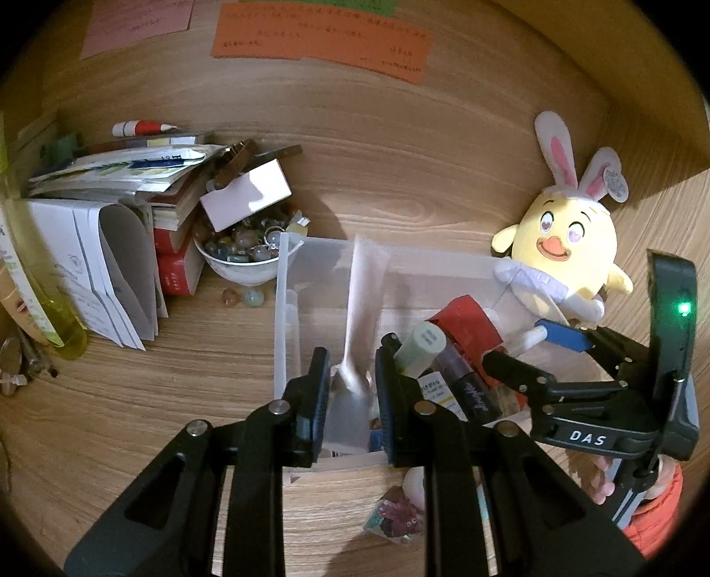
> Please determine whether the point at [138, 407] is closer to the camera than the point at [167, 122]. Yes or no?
yes
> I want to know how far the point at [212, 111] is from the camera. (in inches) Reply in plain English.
The point at [212, 111] is at a depth of 7.8 inches.
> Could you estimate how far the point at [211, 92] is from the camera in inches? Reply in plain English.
Relative to the camera, the point at [211, 92] sits at a depth of 7.2 inches.
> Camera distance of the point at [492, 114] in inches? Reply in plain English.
As far as I can tell, the point at [492, 114] is 9.6 inches from the camera.
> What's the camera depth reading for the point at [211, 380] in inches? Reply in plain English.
From the viewpoint of this photo, the point at [211, 380] is 7.1 inches away.
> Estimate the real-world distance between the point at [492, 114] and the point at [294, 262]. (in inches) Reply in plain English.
A string stretched from the point at [492, 114] to the point at [294, 262] would measure 11.1 inches.
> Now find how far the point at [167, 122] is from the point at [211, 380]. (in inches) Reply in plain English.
Measured point to point, the point at [211, 380] and the point at [167, 122] are 9.8 inches apart.
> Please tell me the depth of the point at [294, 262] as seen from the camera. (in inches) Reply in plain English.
Measured from the camera, the point at [294, 262] is 8.4 inches away.
